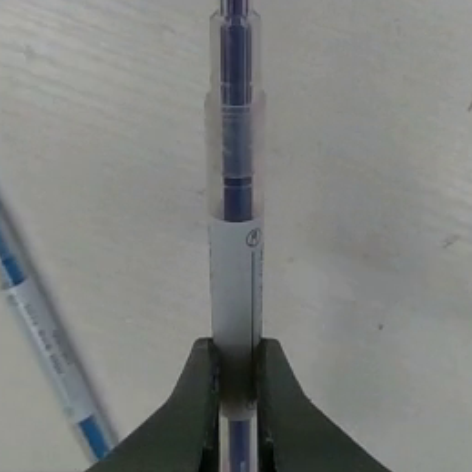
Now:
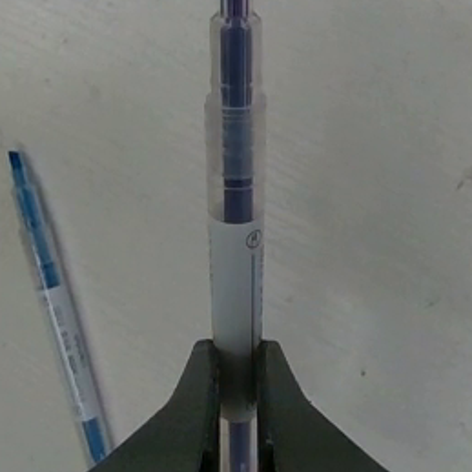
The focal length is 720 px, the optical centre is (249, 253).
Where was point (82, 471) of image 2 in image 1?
[82, 468]
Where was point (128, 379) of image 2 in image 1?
[121, 369]
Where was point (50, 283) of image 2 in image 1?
[14, 279]
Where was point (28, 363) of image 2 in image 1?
[5, 367]
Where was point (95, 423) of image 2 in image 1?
[92, 421]
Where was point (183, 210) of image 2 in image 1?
[154, 176]
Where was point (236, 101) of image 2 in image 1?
moved
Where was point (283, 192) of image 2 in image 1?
[268, 140]
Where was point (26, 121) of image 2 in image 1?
out of view
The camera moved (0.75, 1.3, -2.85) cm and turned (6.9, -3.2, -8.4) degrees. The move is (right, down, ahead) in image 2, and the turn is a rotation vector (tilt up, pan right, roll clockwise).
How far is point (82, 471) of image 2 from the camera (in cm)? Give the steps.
In image 1: (82, 468)
Lens distortion: small
Without the rotation = (82, 468) rotated by (-6.9, 3.2, 8.4) degrees = (81, 538)
Parallax in y = 538 - 471 = 67 px
Pixels from centre = 538 - 253 = 285 px
Depth = (focal length × move down - pixels from centre × move ahead) / parallax = (720 × 1.3 - 285 × (-2.85)) / 67 = (936 - (-812.25)) / 67 = 1748.25 / 67 = 26.1 cm
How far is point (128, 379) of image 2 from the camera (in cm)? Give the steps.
In image 1: (121, 369)
Lens distortion: small
Without the rotation = (121, 369) rotated by (-6.9, 3.2, 8.4) degrees = (137, 441)
Parallax in y = 441 - 379 = 62 px
Pixels from centre = 441 - 253 = 188 px
Depth = (focal length × move down - pixels from centre × move ahead) / parallax = (720 × 1.3 - 188 × (-2.85)) / 62 = (936 - (-535.8)) / 62 = 1471.8 / 62 = 23.7 cm
